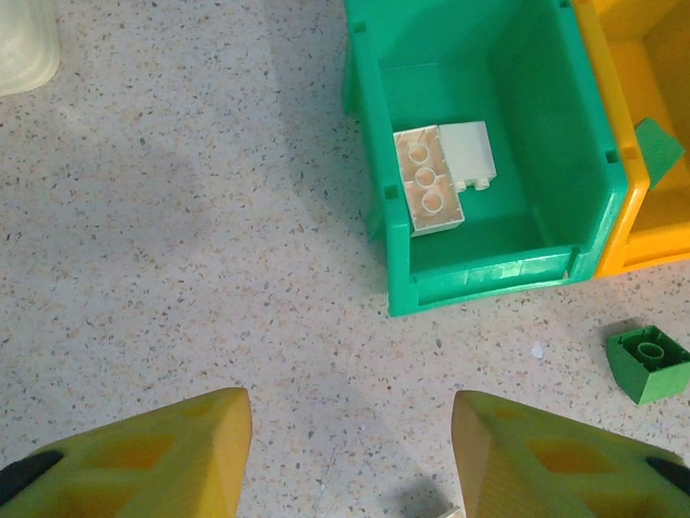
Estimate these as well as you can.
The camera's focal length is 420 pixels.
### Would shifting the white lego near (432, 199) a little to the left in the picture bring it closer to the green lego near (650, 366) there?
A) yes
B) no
B) no

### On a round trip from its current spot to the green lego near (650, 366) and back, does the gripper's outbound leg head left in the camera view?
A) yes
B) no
B) no

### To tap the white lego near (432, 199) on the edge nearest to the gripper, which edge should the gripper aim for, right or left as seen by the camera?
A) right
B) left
B) left

